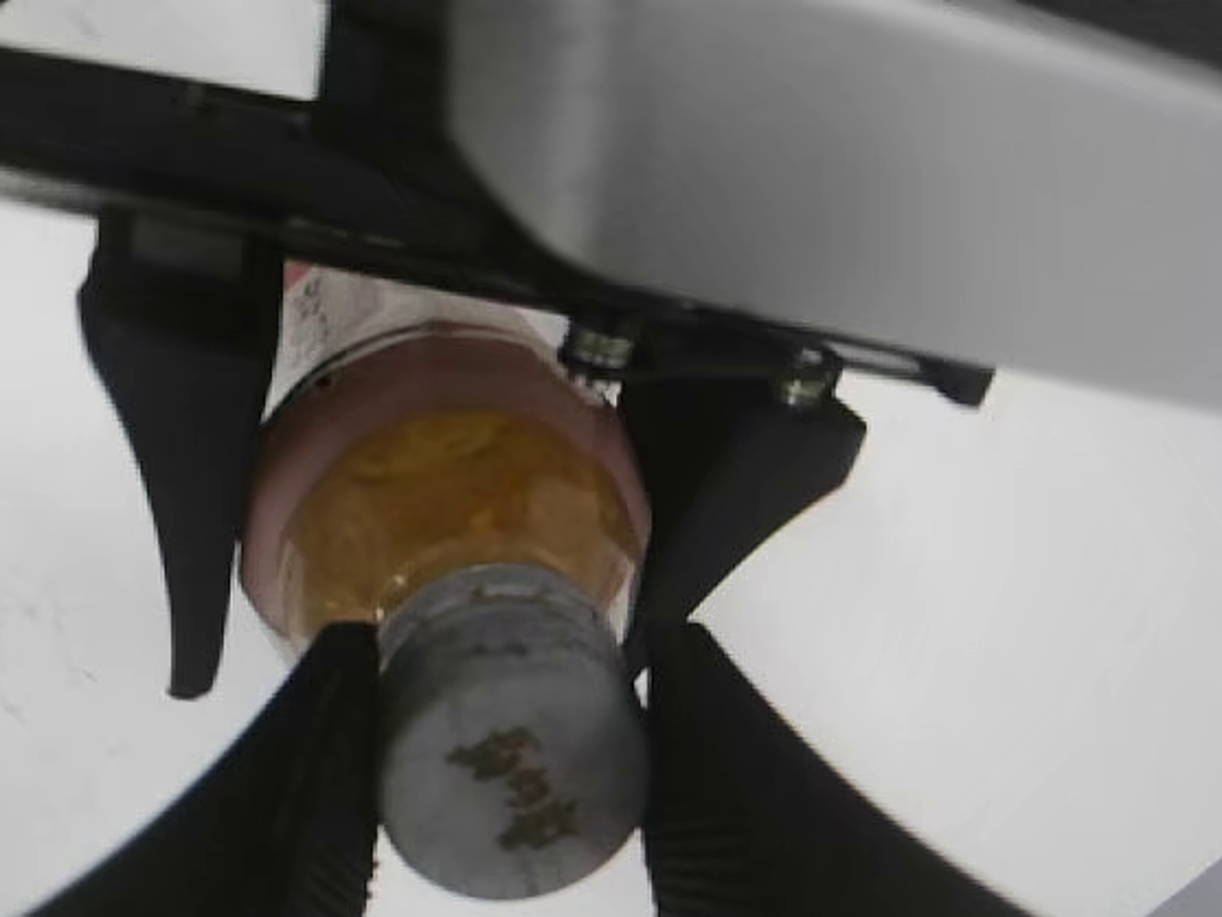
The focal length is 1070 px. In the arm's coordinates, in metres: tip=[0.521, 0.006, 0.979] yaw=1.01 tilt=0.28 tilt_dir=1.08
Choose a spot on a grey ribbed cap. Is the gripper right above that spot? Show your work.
Grey ribbed cap: pixel (512, 757)
Spot straight below the gripper: (517, 712)
Offset right in the picture ≈ -0.006 m
Offset up in the picture ≈ 0.010 m (measured in the arm's xy plane; from this camera angle, the point appears below the landing spot)
Picture right, in the arm's axes = (cos(yaw), sin(yaw)) = (cos(1.01), sin(1.01)) = (0.532, 0.847)
Picture up, in the arm's axes = (-sin(yaw), cos(yaw)) = (-0.847, 0.532)
Move = offset right · picture right + offset up · picture up = -0.006 · (0.532, 0.847) + 0.010 · (-0.847, 0.532) = (-0.012, 0.000) m
Goal = tip + move = (0.521, 0.006) + (-0.012, 0.000) = (0.509, 0.006) m
Length of the move = √((-0.012)² + 0.000²) = 0.012 m
Lined up (within 0.02 m)? 0.012 < 0.02, so yes
